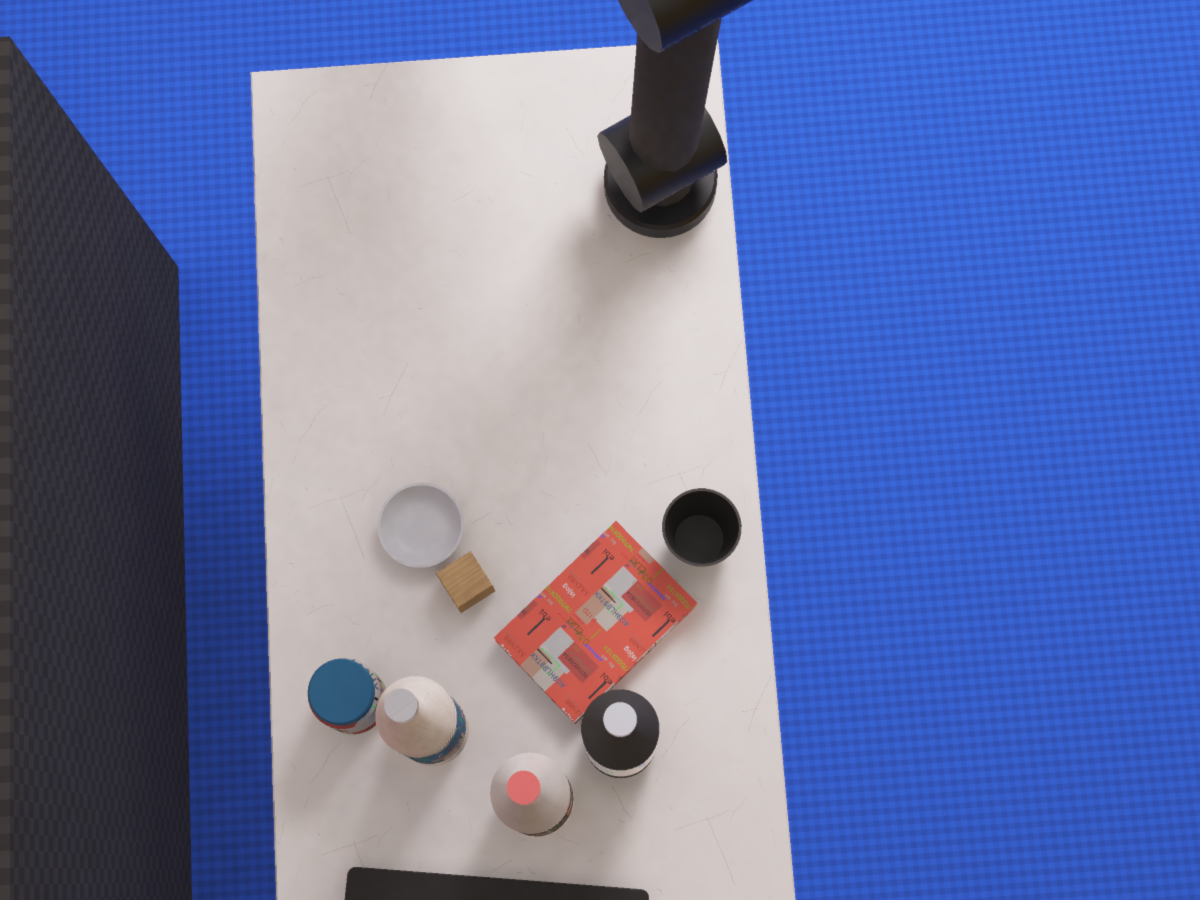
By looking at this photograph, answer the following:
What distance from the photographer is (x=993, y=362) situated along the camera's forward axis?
280.3 cm

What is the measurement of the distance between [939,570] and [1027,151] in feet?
2.18

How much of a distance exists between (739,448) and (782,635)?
0.71 metres

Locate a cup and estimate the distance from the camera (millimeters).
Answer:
(701, 527), 2047 millimeters

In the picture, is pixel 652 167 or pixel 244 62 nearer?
pixel 652 167

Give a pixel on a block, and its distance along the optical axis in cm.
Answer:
(465,582), 199.7 cm

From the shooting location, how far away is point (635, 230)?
2116 mm

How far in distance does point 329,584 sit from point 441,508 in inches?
5.75

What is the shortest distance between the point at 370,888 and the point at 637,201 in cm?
77.6

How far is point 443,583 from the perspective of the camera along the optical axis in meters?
2.00

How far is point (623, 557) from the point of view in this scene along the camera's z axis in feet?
6.63

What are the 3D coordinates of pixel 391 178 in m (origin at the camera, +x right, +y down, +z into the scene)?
(-0.237, -0.308, 2.145)

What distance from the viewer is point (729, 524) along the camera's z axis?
2.01 metres

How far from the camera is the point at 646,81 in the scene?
1770 mm

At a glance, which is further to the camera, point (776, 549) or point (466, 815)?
point (776, 549)

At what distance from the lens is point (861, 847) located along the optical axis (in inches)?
104.36

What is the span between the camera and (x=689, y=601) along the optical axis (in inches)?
79.07

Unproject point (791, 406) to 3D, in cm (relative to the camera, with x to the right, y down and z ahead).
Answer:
(28.3, -6.4, 279.2)
